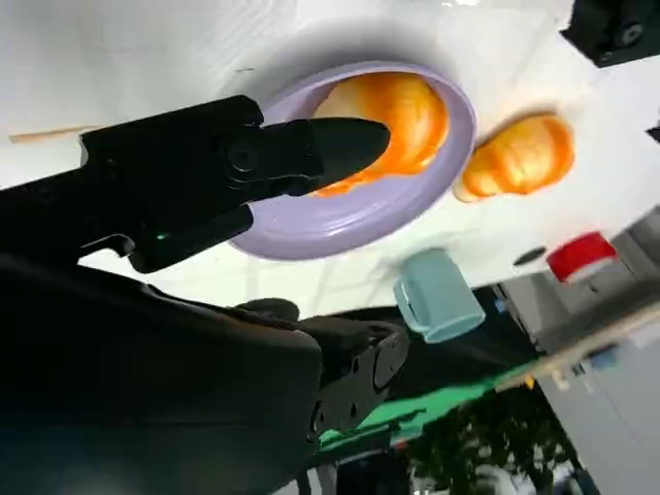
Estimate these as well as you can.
If you stood in front of the camera looking at it, would the mug be on your right? -> no
Suppose a leash fixed at the camera lets a toy go as far as the mug at most. Could the toy get to the plated bun? -> yes
If the photo is cropped starting at the lower edge, would the mug be removed before the plated bun? -> yes
